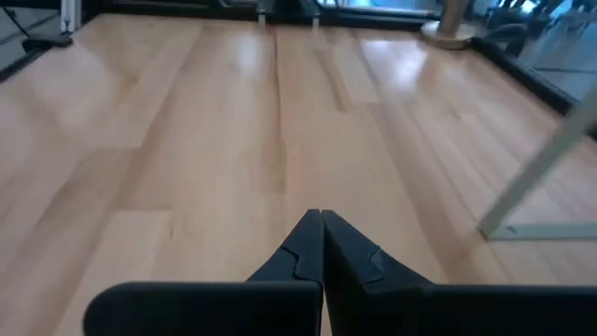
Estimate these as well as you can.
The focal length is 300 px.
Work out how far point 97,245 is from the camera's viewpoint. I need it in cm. Point 97,245 appears at a camera distance of 21.0 cm.
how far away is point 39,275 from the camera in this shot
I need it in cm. Seen from the camera, point 39,275 lies at a depth of 19.1 cm.
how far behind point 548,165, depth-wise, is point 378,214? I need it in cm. Depth-wise, point 378,214 exceeds point 548,165 by 6.9 cm.
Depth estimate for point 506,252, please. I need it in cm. Point 506,252 sits 23.3 cm from the camera.
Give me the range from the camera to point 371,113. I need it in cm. From where the picture was taken, point 371,113 is about 37.5 cm away.
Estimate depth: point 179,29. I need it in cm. The photo places point 179,29 at a depth of 53.8 cm.
